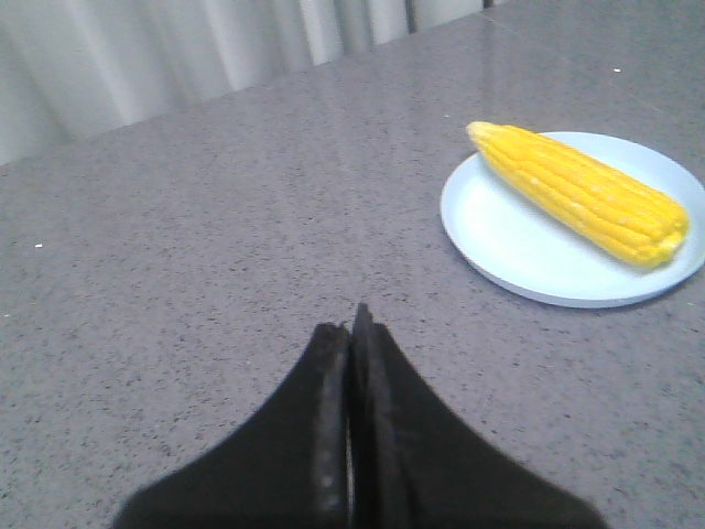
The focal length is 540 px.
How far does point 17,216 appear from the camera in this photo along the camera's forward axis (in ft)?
1.731

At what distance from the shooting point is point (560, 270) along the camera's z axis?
37.3 cm

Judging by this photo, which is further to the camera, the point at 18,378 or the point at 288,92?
the point at 288,92

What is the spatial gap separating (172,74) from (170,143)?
0.329 ft

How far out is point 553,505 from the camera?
60 millimetres

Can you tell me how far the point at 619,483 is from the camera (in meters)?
0.271

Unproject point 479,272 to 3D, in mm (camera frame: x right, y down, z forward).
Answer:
(90, 23, 387)

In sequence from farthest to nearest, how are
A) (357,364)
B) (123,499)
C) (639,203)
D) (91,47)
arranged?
(91,47) > (639,203) > (123,499) > (357,364)

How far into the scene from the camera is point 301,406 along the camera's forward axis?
8.4cm

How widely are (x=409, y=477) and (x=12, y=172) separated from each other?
2.151ft

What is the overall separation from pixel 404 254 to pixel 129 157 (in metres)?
0.339

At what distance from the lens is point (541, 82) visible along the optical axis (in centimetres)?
56.5

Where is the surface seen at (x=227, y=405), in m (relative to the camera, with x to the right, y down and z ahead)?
(-0.079, 0.103, 0.338)

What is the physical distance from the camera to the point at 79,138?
0.636 metres

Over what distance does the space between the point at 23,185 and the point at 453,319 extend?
0.474m

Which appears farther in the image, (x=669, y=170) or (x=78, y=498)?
(x=669, y=170)

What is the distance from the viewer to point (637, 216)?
0.345 metres

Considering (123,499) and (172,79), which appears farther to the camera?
(172,79)

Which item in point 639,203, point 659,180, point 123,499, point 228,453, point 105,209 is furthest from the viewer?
point 105,209

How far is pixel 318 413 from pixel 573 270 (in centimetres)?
32.9

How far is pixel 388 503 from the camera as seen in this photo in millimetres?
69

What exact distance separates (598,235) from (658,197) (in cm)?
4.2

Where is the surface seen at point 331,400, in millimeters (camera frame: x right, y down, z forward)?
(-4, 25, 86)
